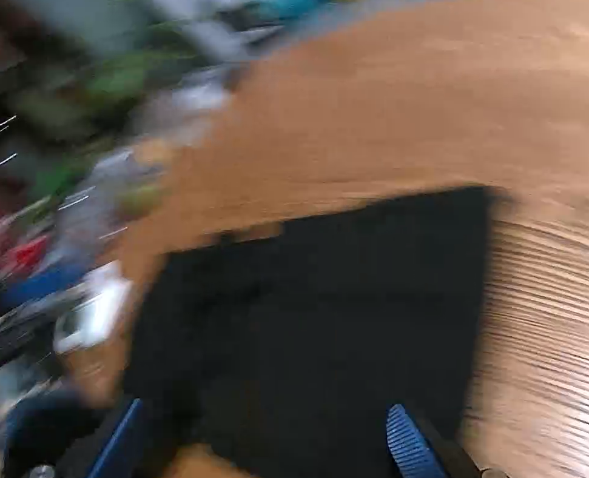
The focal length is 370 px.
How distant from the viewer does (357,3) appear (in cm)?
183.2

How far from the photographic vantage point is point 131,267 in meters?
0.47

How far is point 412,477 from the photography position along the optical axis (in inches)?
3.34

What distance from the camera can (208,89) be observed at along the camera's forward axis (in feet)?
2.22

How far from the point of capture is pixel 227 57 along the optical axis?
2466 millimetres

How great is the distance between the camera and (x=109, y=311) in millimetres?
432

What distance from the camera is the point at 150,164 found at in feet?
2.05

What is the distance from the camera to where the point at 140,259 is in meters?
0.46
